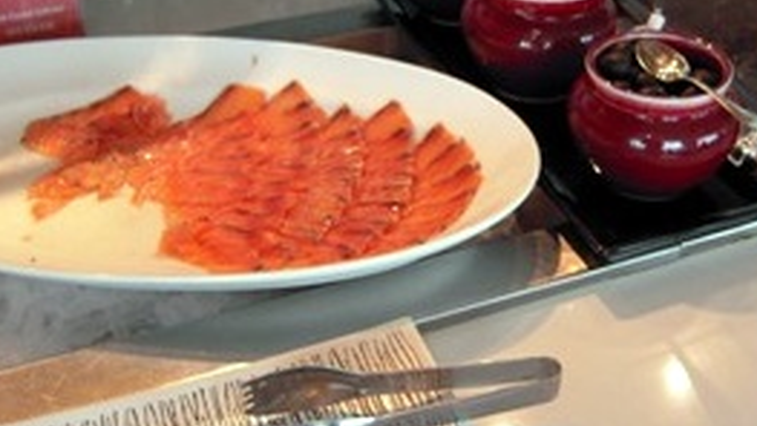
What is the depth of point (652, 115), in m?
0.996
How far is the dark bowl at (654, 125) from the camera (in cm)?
105.1
